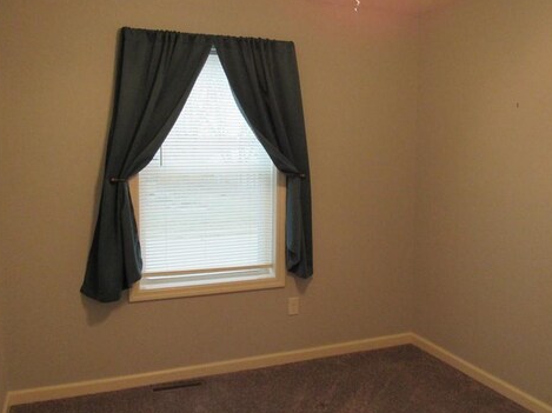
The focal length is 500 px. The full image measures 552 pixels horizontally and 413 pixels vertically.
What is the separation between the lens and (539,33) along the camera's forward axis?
2.71 metres

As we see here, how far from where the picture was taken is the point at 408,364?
141 inches

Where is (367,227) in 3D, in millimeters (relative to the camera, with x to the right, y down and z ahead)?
(691, 158, 3766)

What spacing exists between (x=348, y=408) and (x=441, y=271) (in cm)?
124

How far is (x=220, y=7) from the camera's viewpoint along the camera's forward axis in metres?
3.23

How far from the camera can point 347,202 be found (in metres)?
3.69

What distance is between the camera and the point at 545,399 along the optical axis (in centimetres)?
284

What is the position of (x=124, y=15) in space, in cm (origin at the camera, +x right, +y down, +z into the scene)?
(-91, -115, 305)

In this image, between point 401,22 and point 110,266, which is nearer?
point 110,266

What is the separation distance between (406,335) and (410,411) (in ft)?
3.49

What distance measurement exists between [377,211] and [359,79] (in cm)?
99

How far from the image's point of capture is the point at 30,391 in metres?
3.11

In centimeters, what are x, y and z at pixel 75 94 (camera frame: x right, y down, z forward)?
(-118, -66, 302)

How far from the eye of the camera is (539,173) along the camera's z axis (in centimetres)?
278

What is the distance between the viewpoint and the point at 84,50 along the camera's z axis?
3003 millimetres

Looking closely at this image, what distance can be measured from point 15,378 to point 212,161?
172 cm

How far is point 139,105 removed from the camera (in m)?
3.08

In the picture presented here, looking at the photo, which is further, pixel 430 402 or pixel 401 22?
pixel 401 22

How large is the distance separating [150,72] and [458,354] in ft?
9.11

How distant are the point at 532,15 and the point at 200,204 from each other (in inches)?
90.7
